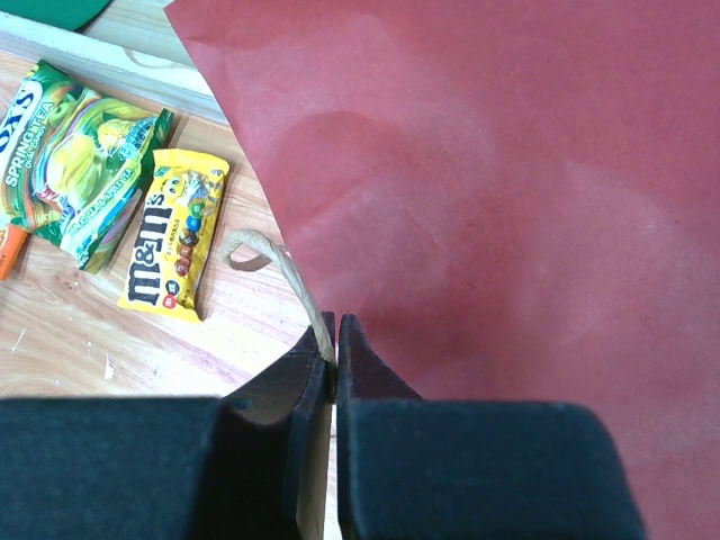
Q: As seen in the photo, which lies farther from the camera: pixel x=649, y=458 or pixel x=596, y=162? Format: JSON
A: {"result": "pixel x=596, y=162"}
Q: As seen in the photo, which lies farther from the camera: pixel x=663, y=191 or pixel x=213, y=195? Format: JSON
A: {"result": "pixel x=213, y=195"}
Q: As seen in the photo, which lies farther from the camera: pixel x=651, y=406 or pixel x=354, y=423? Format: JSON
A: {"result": "pixel x=651, y=406"}
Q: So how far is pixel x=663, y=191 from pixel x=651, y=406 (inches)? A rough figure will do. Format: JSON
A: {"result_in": 3}
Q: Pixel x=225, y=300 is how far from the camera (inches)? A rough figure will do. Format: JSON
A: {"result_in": 12}
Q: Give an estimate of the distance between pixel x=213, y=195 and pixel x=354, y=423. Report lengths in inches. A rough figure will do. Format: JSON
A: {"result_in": 12}
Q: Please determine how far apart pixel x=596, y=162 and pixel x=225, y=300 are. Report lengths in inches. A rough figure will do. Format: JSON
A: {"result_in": 10}
